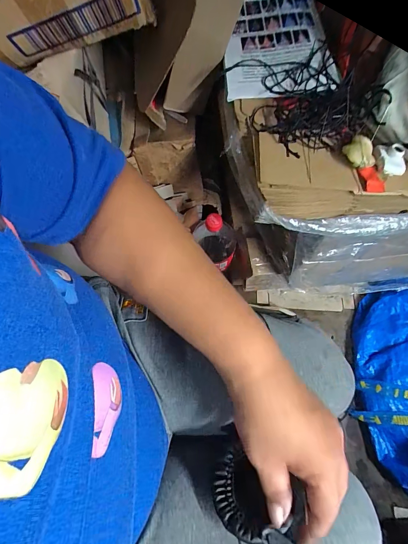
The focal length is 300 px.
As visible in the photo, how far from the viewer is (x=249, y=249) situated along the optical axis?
624 mm

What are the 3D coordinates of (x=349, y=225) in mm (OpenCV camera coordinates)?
(196, -63, 399)

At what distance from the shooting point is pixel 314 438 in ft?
0.665

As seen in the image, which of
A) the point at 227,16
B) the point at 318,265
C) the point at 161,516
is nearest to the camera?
the point at 161,516

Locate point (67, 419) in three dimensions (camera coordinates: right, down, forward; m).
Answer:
(-0.067, 0.072, 0.148)

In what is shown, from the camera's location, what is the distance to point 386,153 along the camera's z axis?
37.6 centimetres

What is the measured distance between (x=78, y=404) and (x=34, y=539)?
54 mm

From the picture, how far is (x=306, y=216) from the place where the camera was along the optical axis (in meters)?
0.402

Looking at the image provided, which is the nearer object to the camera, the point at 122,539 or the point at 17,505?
the point at 17,505

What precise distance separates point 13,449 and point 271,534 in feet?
0.736

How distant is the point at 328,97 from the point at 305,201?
14.1 centimetres

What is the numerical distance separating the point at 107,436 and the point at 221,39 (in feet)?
1.430

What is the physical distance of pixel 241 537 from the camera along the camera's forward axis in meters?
0.238

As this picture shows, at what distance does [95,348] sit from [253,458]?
13.4 cm

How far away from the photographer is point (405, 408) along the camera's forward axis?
2.100 feet

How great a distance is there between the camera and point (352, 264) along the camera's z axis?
0.531 m

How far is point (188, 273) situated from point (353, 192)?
0.274 meters

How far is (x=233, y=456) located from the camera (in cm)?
28.9

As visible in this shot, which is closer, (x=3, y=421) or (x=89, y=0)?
(x=3, y=421)

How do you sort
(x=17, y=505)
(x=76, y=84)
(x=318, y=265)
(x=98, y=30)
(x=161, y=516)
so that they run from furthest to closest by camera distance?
(x=318, y=265) → (x=76, y=84) → (x=98, y=30) → (x=161, y=516) → (x=17, y=505)

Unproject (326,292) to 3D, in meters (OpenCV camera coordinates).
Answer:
(0.332, 0.054, 0.810)

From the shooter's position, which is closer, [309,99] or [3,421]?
[3,421]

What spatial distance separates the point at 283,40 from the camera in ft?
1.433
